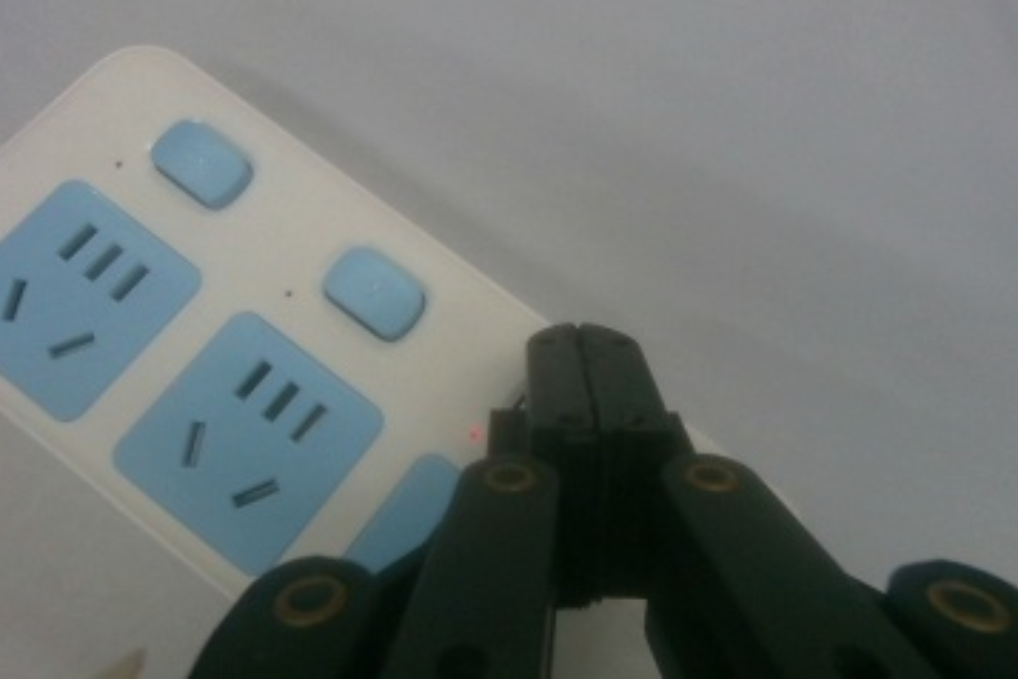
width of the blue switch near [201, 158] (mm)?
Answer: 12
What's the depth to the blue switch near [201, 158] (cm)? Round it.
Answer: 11
